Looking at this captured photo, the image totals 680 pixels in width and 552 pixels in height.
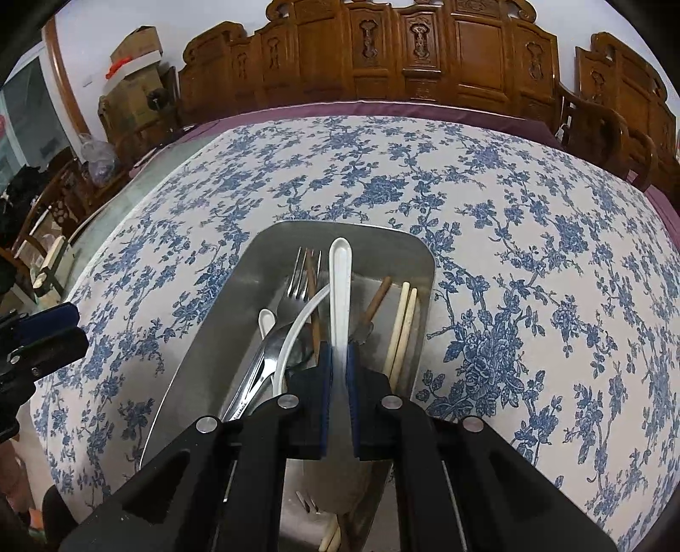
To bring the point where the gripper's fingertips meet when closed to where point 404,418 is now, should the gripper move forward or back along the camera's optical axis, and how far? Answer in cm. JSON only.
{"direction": "back", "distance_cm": 5.8}

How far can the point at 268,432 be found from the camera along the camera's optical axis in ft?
0.210

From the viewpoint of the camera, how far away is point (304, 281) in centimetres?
20.0

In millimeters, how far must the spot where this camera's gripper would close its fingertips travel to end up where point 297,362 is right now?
46

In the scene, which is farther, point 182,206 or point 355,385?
point 182,206

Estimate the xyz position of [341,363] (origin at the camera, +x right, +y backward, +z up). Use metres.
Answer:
(0.002, -0.123, -0.037)

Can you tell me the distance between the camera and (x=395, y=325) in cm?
17.5

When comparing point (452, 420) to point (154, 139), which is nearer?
point (452, 420)

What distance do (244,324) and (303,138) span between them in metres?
0.383

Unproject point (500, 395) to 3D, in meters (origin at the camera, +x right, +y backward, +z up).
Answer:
(0.106, -0.137, -0.071)

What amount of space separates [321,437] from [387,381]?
0.038 m

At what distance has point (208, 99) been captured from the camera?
3.823ft

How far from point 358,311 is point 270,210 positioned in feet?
0.573

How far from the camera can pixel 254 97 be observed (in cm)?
108.3

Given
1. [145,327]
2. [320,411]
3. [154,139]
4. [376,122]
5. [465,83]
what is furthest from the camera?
[154,139]

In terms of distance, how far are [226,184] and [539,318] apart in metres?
0.424

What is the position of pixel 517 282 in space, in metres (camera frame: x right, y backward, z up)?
(0.150, -0.184, 0.003)

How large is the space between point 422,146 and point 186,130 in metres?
1.608

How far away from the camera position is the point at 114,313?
0.236 m

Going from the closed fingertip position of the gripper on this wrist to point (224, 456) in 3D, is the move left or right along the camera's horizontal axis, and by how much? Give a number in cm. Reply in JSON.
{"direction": "left", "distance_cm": 3.5}

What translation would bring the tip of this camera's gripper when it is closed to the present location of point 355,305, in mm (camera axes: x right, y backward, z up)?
(11, -63, 23)

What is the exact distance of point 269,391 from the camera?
0.162 m

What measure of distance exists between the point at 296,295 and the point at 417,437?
154 mm

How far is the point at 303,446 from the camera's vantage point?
0.214 feet

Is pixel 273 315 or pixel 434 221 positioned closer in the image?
pixel 273 315

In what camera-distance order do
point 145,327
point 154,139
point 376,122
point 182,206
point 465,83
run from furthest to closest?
point 154,139
point 465,83
point 376,122
point 182,206
point 145,327

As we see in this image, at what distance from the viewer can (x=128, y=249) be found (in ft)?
1.037
